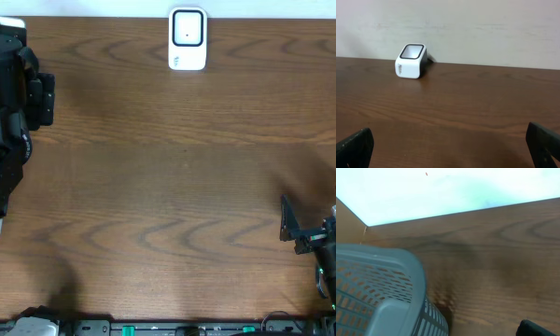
- the grey basket at x=352, y=297 offset from the fingertips along pointing direction: 323mm
- the grey basket at x=352, y=297 side relative to gripper (left/right): Left
